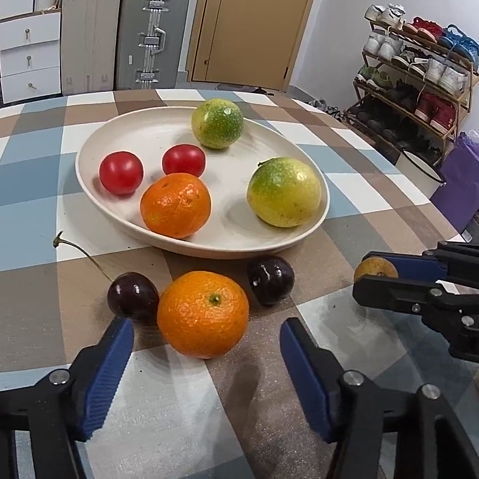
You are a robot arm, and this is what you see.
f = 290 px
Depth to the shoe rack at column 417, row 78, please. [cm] 125 centimetres
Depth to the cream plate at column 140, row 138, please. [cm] 33 centimetres
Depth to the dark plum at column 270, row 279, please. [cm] 20 centimetres
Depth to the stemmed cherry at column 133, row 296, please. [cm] 17 centimetres
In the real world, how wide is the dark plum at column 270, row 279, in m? 0.03 metres
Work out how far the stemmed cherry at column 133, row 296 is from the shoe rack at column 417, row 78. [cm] 216 centimetres
